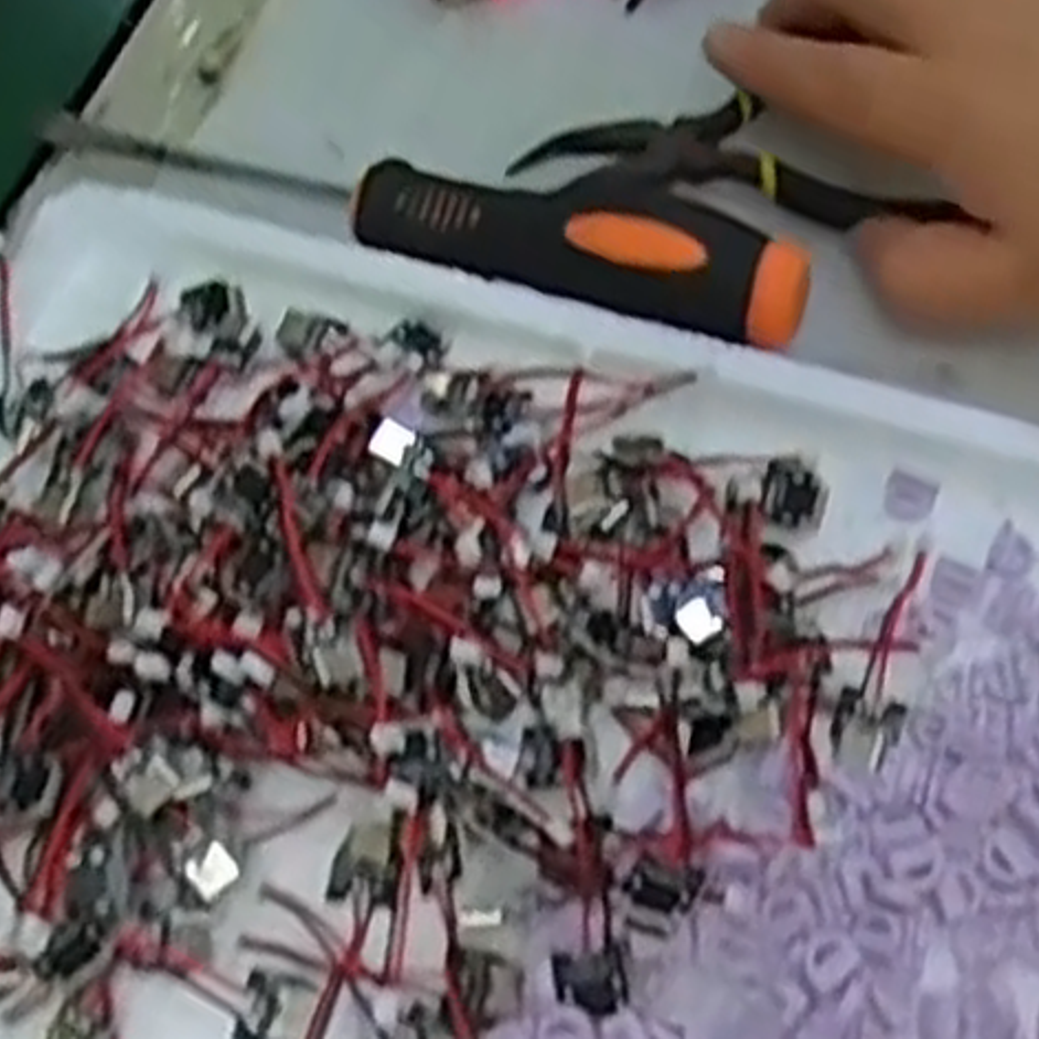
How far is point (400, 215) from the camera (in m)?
0.343
